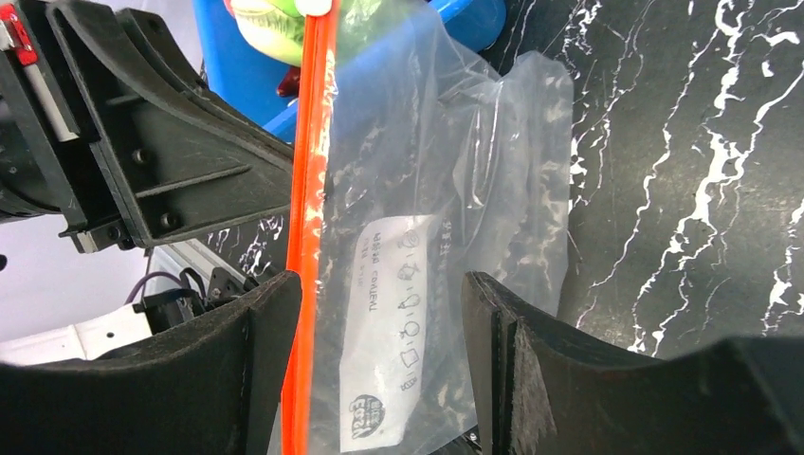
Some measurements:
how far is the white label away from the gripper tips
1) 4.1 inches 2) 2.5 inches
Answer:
2)
